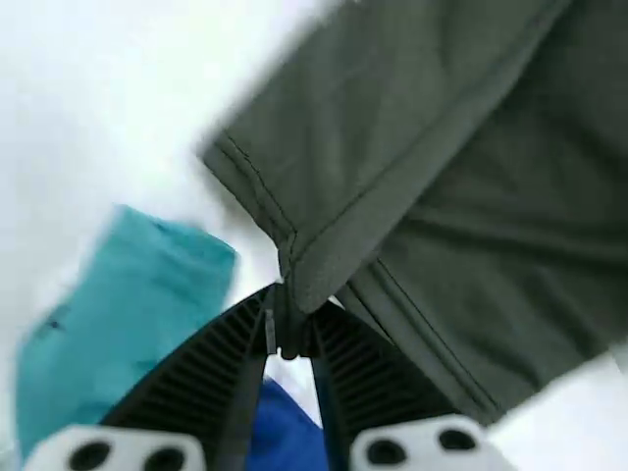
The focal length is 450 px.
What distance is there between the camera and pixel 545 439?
0.22 metres

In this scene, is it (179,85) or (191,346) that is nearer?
(191,346)

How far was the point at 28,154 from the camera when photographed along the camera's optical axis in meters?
0.21

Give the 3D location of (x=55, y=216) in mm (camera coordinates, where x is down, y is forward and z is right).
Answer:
(-7, 218, -121)

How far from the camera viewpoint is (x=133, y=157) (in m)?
0.21

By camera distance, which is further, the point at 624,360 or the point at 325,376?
the point at 624,360

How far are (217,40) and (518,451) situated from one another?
9.63 inches

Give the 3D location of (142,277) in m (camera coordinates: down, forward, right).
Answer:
(0.022, 0.210, -0.076)

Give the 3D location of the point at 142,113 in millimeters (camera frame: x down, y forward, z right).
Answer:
(-52, 200, -72)

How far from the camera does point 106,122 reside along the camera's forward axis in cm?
20.3

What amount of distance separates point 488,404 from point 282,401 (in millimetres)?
98

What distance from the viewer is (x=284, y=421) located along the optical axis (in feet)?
0.70

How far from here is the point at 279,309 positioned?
124mm

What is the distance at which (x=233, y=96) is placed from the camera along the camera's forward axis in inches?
7.62

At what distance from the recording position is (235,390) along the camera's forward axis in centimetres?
9.0

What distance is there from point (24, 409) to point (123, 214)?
104mm

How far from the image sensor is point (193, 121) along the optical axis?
0.20 m

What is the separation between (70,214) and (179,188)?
5.6cm

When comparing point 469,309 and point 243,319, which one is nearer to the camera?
point 243,319

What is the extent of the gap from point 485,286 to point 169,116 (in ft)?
0.53

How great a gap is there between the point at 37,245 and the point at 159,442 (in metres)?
0.19
